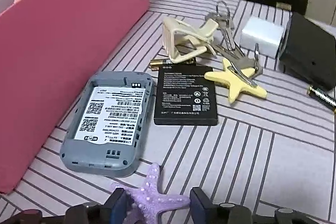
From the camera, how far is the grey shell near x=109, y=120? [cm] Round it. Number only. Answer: 21
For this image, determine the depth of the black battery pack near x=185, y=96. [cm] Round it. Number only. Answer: 22
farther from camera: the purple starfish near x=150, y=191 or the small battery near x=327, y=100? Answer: small battery
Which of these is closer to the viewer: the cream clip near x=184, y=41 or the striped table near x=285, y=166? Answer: striped table
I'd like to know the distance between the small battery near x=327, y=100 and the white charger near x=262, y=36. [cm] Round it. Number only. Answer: 9
